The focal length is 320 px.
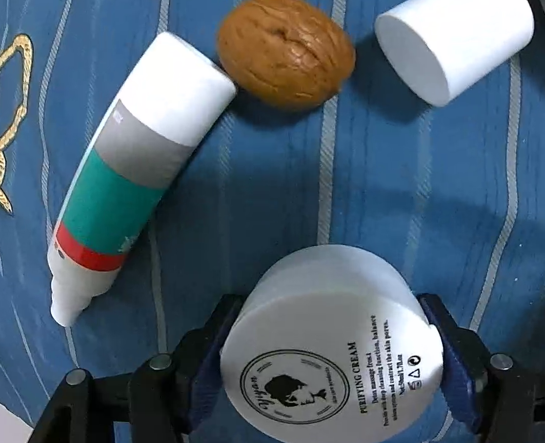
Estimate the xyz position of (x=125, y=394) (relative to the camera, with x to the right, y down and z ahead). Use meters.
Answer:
(-0.043, 0.047, 0.071)

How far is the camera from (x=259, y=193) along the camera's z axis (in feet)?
0.353

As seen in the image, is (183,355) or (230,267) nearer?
(183,355)

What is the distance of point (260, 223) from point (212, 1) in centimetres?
8.2

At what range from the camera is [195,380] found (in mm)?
71

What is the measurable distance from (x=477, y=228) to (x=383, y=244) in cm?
3.7

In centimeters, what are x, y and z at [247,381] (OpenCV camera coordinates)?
(-0.8, 4.5, 8.1)

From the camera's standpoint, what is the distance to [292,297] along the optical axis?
0.243 feet

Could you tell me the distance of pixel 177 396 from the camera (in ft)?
0.223

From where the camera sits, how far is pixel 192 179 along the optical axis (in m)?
0.110

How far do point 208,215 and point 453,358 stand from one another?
0.302 ft

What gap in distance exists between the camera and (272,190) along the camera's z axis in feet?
0.350

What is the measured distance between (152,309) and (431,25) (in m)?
0.145

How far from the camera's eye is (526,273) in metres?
0.100

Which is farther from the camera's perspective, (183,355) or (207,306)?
(207,306)

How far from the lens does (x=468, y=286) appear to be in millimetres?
106

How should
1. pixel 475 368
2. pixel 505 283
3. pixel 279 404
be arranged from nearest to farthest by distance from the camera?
pixel 475 368 < pixel 279 404 < pixel 505 283

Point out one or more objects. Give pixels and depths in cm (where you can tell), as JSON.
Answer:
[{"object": "white cream jar", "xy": [332, 360], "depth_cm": 7.5}, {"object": "white cylinder cap", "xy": [453, 36]}, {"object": "walnut", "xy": [284, 47]}, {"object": "blue striped cloth", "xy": [404, 174], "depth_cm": 9.8}]
